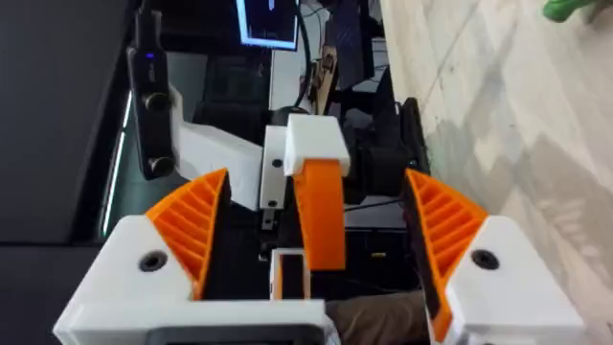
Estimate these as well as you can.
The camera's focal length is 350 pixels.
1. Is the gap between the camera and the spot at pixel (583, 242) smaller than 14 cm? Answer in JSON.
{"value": false}
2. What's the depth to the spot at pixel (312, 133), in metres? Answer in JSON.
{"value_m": 0.211}
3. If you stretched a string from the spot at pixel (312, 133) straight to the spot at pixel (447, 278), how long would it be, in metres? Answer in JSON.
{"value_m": 0.125}
